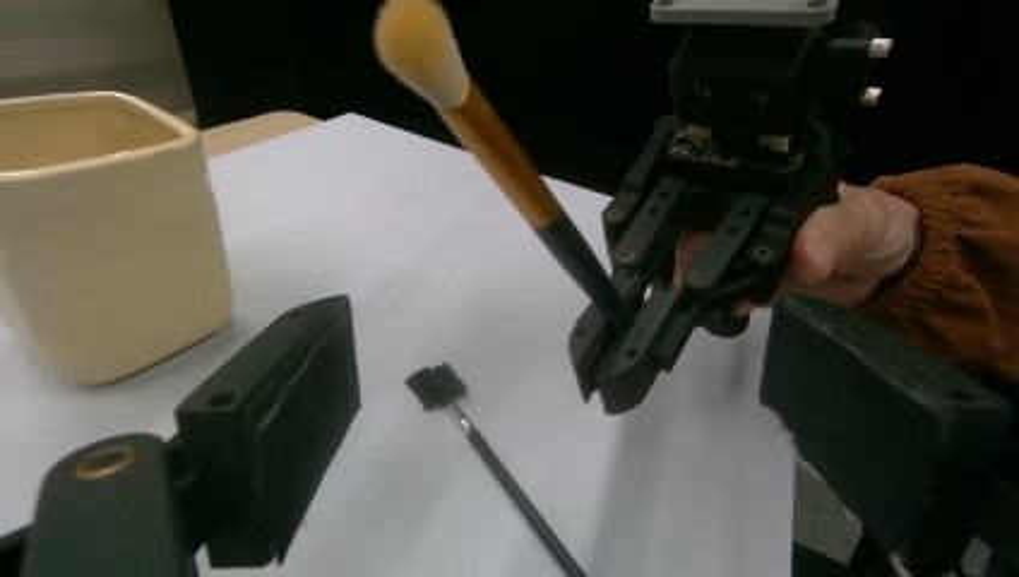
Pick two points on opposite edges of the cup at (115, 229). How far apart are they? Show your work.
Real size ≈ 13.7 cm
Endpoints: (115, 94), (115, 378)
Apparent size = 378 - 94 = 284 px
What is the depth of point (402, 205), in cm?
43.6
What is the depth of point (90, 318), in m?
0.221
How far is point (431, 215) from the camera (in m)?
0.430
